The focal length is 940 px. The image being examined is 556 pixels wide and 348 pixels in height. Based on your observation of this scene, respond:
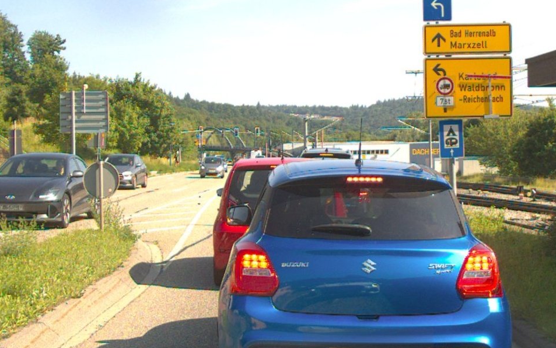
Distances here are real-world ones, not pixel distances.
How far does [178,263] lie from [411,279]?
8382 mm

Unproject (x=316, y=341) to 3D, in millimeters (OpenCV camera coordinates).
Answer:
(209, 867, 5140)

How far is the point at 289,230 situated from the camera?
21.2 feet

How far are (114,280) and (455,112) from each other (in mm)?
10481

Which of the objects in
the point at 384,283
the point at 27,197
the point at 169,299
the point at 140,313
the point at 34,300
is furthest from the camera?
the point at 27,197

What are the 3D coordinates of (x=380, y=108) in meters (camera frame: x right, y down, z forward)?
(2.11, -1.28, 19.32)

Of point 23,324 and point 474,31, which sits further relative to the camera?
point 474,31

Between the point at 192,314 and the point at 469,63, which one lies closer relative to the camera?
the point at 192,314

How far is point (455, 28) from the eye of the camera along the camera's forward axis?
19179 millimetres

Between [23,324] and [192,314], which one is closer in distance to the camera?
[23,324]

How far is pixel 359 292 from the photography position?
5227 millimetres

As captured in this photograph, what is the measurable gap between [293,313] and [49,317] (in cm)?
344

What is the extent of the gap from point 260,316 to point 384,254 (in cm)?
76

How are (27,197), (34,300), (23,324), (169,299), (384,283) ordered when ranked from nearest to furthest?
(384,283)
(23,324)
(34,300)
(169,299)
(27,197)

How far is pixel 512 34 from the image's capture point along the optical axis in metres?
19.1

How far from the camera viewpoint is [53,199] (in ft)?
62.8

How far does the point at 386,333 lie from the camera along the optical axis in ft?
16.9

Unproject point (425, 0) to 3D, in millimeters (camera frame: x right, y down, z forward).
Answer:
(3021, -3386, 19250)

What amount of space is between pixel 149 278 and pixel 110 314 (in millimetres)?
2501

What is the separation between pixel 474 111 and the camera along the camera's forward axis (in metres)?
19.2

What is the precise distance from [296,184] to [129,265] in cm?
664

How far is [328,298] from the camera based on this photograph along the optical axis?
17.2 ft

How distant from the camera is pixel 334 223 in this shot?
6591 millimetres
